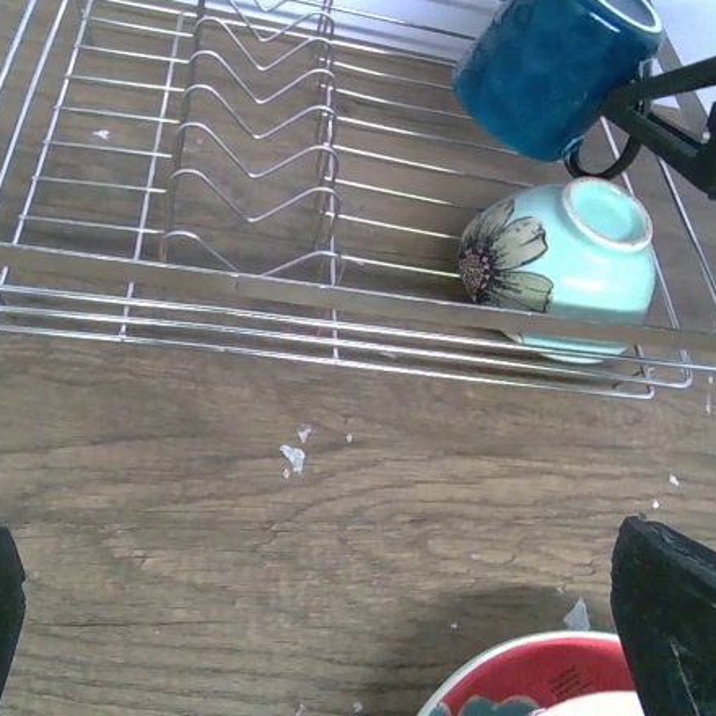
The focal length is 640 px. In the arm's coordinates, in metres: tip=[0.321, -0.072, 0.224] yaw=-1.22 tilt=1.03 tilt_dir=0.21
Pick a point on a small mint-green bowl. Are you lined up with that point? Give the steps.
Small mint-green bowl: pixel (563, 251)
Going straight down, the gripper lands at: (209, 684)
Error right in the image ≈ 0.166 m
Error up in the image ≈ 0.197 m
Image right, in the arm's axes = (cos(yaw), sin(yaw)) = (cos(-1.22), sin(-1.22)) = (0.344, -0.939)
Image up, in the arm's axes = (-sin(yaw), cos(yaw)) = (0.939, 0.344)
Move = error right × image right + error up × image up = 0.166 × (0.344, -0.939) + 0.197 × (0.939, 0.344) = (0.242, -0.088) m
New position = tip + move = (0.321, -0.072) + (0.242, -0.088) = (0.563, -0.160) m
Length of the move = √(0.242² + (-0.088)²) = 0.258 m
Lined up (within 0.02 m)? 0.258 ≥ 0.02, so no
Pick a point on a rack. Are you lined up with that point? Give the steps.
Rack: pixel (220, 158)
Going straight down, the gripper lands at: (209, 684)
Error right in the image ≈ -0.018 m
Error up in the image ≈ 0.311 m
Image right, in the arm's axes = (cos(yaw), sin(yaw)) = (cos(-1.22), sin(-1.22)) = (0.344, -0.939)
Image up, in the arm's axes = (-sin(yaw), cos(yaw)) = (0.939, 0.344)
Move = error right × image right + error up × image up = -0.018 × (0.344, -0.939) + 0.311 × (0.939, 0.344) = (0.286, 0.124) m
New position = tip + move = (0.321, -0.072) + (0.286, 0.124) = (0.607, 0.052) m
Length of the move = √(0.286² + 0.124²) = 0.312 m
Lined up (within 0.02 m)? 0.312 ≥ 0.02, so no
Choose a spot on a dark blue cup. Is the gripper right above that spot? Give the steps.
Dark blue cup: pixel (571, 36)
Going straight down, the gripper lands at: (209, 684)
Error right in the image ≈ 0.153 m
Error up in the image ≈ 0.285 m
Image right, in the arm's axes = (cos(yaw), sin(yaw)) = (cos(-1.22), sin(-1.22)) = (0.344, -0.939)
Image up, in the arm's axes = (-sin(yaw), cos(yaw)) = (0.939, 0.344)
Move = error right × image right + error up × image up = 0.153 × (0.344, -0.939) + 0.285 × (0.939, 0.344) = (0.320, -0.046) m
New position = tip + move = (0.321, -0.072) + (0.320, -0.046) = (0.641, -0.118) m
Length of the move = √(0.320² + (-0.046)²) = 0.323 m
Lined up (within 0.02 m)? 0.323 ≥ 0.02, so no
